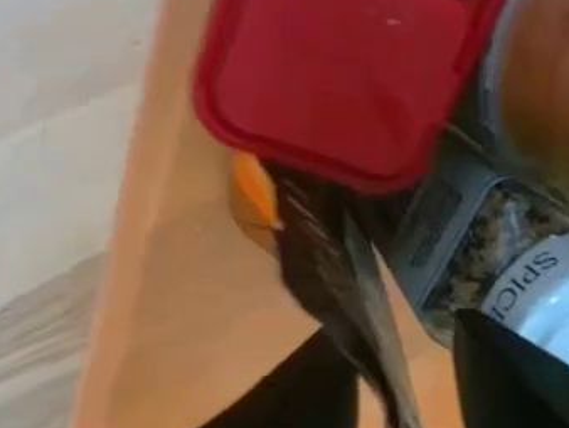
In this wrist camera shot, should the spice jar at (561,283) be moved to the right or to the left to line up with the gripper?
Left.
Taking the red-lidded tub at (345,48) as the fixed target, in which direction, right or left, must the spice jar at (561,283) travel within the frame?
Left.
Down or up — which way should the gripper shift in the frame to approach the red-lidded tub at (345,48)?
Up.
